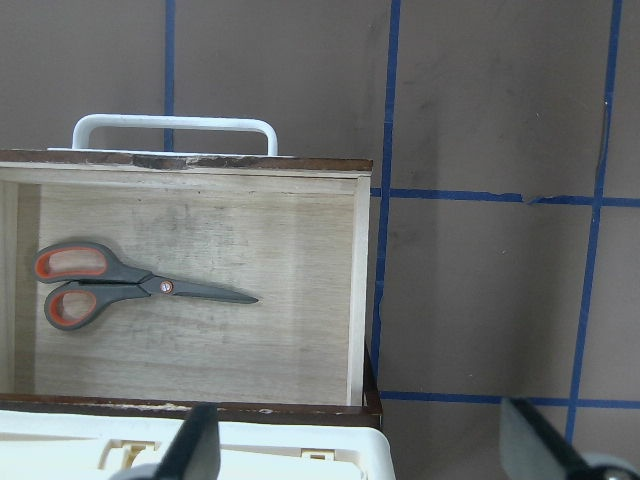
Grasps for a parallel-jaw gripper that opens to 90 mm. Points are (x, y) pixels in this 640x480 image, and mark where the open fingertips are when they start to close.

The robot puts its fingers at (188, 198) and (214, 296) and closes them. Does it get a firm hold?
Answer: No

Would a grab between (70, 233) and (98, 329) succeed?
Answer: Yes

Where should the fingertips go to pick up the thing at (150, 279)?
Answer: [[85, 227], [113, 324]]

